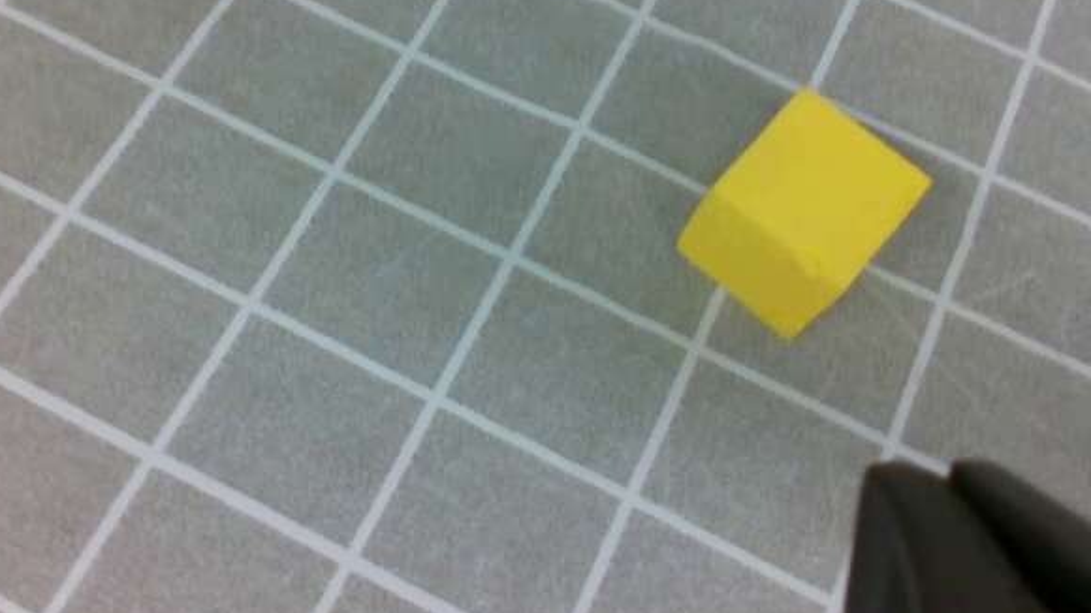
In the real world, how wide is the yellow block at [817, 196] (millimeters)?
I'd estimate 47 mm.
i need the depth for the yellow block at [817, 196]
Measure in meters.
That's 0.244 m.
